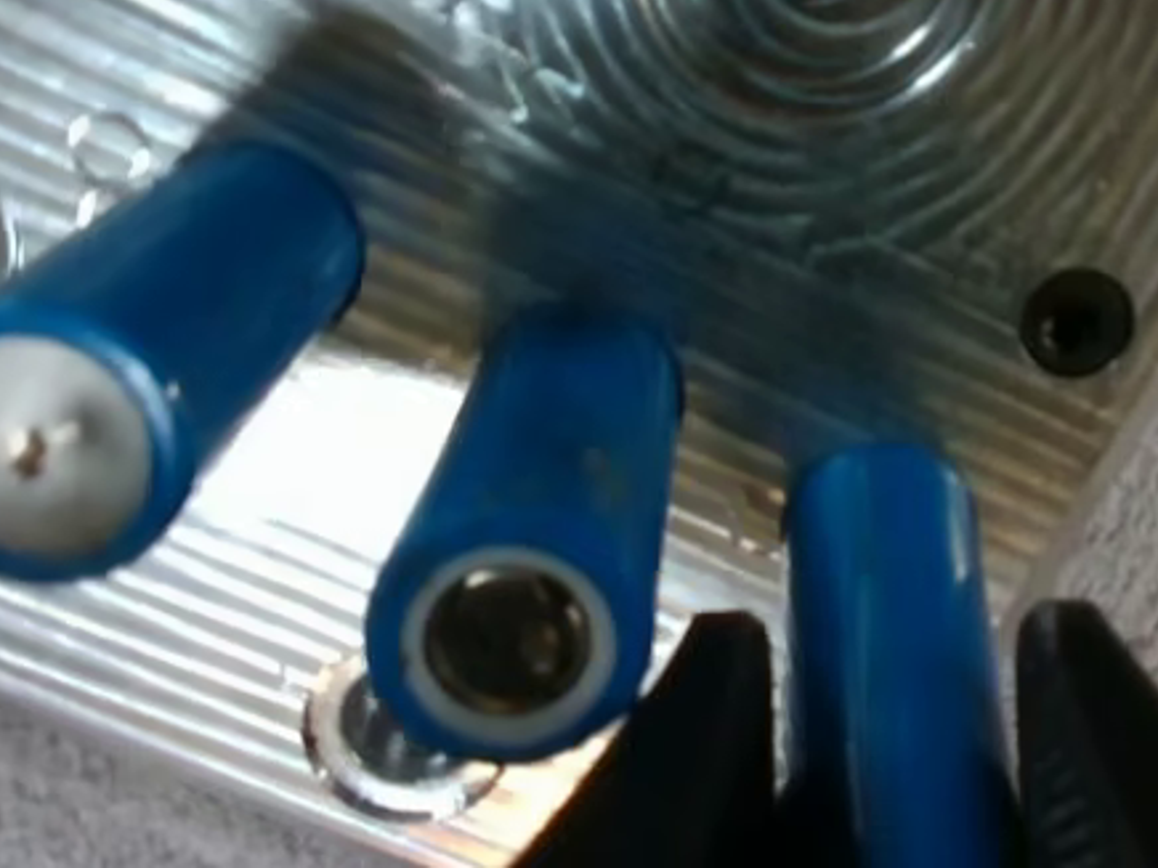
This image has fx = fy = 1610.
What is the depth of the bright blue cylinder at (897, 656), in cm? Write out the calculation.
Physical size ≈ 1.5 cm
Opposite edges: (793, 661), (992, 653)
Size in pixels = √((992 − 793)² + (661 − 653)²) = 199 px
Distance = focal length × physical size / size in pixels = 1610 × 1.5 / 199 = 12.1 cm
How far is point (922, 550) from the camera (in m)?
0.13
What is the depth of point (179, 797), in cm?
21.4
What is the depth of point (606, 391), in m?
0.13
